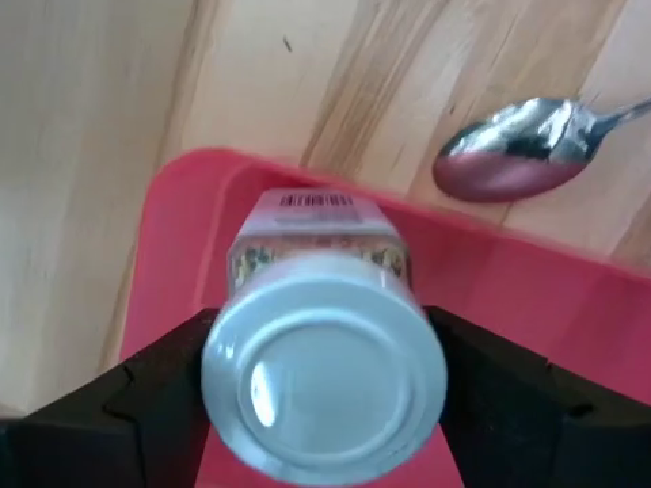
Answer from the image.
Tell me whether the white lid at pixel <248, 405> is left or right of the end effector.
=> Pretty sure it's left.
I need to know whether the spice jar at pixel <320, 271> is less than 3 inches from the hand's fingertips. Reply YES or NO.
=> YES.
